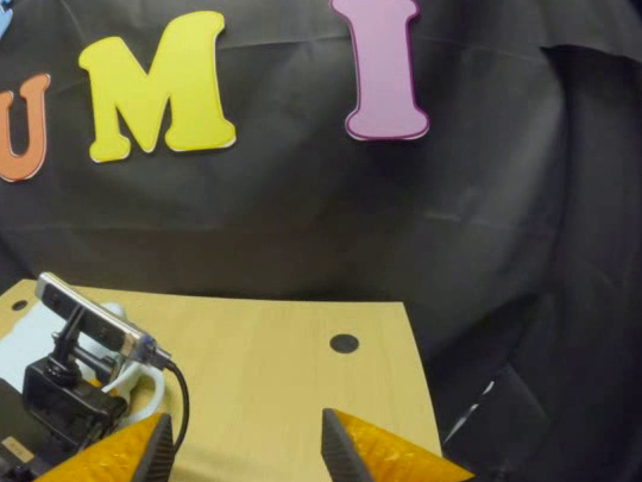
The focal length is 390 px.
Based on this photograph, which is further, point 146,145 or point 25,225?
point 25,225

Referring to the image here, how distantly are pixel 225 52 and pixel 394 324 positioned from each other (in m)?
0.69

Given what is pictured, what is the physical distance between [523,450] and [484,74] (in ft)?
3.37

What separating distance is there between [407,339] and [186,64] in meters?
0.74

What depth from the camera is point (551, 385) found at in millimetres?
759

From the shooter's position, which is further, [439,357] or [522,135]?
[439,357]

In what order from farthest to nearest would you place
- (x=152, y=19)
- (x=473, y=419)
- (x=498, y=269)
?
(x=473, y=419)
(x=498, y=269)
(x=152, y=19)

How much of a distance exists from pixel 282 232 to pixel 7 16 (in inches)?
42.80

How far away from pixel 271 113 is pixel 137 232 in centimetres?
42.8

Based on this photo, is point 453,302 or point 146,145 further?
point 453,302

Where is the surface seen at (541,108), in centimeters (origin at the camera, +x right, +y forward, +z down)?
(48.1, 64.5, -30.8)

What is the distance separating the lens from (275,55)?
0.60m

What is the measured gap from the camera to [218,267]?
0.80 m

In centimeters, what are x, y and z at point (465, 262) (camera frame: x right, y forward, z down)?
(31.5, 76.7, 5.0)

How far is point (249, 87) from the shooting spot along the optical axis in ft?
2.05

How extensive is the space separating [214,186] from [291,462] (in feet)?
1.88

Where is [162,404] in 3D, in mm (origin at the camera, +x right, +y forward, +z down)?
(-247, 515, 304)

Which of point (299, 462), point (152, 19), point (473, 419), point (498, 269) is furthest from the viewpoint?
point (473, 419)

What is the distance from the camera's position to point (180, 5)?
57.1 centimetres

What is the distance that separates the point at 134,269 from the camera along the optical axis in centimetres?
82.0

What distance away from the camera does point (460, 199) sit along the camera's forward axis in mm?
716

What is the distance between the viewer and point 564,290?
2.513ft

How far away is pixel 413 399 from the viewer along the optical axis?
1.779ft
